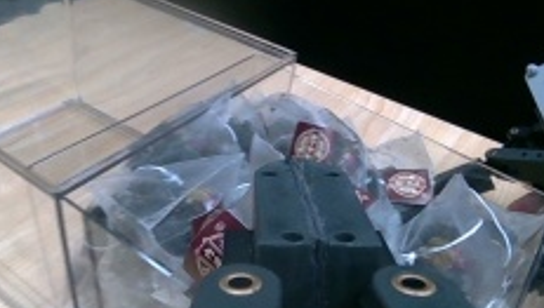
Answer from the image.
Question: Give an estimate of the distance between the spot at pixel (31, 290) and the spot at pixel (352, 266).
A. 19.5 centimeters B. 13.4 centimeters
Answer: A

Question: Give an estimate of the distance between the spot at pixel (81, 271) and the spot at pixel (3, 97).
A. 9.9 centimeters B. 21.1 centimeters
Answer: B

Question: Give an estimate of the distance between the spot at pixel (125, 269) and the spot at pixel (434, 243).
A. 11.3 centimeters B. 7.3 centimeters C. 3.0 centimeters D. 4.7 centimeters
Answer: A

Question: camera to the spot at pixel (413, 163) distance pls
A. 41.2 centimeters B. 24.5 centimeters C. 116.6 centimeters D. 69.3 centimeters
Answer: B

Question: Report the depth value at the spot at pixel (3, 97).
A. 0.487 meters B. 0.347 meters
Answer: B

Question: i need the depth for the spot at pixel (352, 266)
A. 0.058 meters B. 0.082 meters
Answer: B

